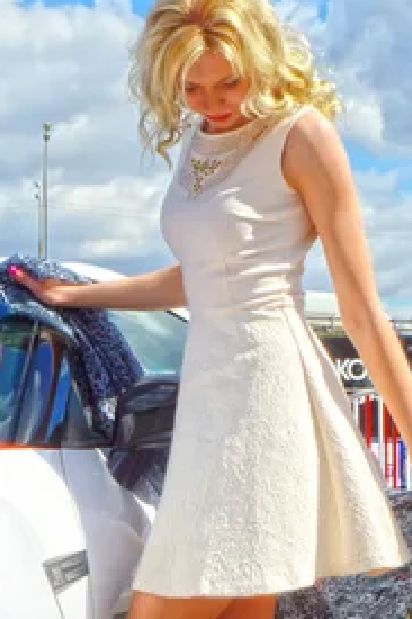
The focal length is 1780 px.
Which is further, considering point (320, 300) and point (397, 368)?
point (320, 300)

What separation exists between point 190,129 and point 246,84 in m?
0.21

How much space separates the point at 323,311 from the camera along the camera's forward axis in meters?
41.9

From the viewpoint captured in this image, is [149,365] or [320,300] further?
[320,300]

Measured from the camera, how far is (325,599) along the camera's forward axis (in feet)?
12.5

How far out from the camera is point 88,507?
3545 millimetres

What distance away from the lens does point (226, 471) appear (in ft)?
11.4

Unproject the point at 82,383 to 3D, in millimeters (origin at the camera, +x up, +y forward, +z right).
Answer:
(-163, 3928, -273)

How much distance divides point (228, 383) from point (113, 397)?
0.51 m

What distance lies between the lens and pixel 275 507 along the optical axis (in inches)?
136

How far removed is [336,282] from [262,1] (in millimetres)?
579

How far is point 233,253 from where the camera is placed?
3.59 m

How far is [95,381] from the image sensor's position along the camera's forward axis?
3954 mm

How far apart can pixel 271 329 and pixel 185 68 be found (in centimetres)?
54

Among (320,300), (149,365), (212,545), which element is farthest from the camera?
(320,300)

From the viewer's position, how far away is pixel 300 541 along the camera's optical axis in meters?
3.47

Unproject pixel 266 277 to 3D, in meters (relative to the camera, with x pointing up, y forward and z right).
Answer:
(0.06, 3.59, 0.12)

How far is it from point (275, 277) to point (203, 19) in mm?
526

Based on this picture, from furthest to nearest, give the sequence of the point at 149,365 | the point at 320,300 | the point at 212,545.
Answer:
the point at 320,300
the point at 149,365
the point at 212,545

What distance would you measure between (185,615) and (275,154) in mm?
932

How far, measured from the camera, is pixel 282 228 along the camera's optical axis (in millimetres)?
3607

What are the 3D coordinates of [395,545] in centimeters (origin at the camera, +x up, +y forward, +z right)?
(-48, 359, 38)
